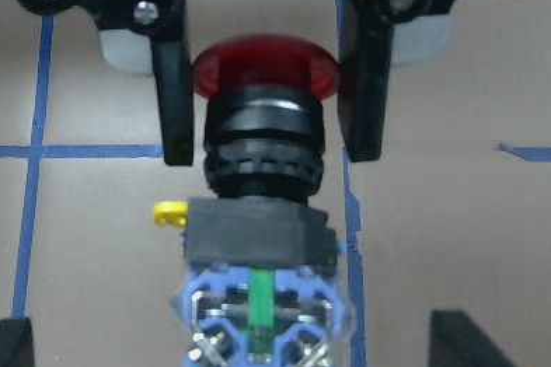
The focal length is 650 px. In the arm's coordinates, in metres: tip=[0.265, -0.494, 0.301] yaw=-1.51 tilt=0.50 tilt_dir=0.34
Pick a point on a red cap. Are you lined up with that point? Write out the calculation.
Red cap: pixel (265, 66)
Spot straight below the gripper: (227, 329)
Offset right in the picture ≈ 0.014 m
Offset up in the picture ≈ 0.060 m
Picture right, in the arm's axes = (cos(yaw), sin(yaw)) = (cos(-1.51), sin(-1.51)) = (0.061, -0.998)
Picture up, in the arm's axes = (-sin(yaw), cos(yaw)) = (0.998, 0.061)
Move = offset right · picture right + offset up · picture up = 0.014 · (0.061, -0.998) + 0.060 · (0.998, 0.061) = (0.061, -0.010) m
Target = tip + move = (0.265, -0.494) + (0.061, -0.010) = (0.326, -0.504) m
Distance to move = √(0.061² + (-0.010)²) = 0.062 m
Lined up (within 0.02 m)? 0.062 ≥ 0.02, so no
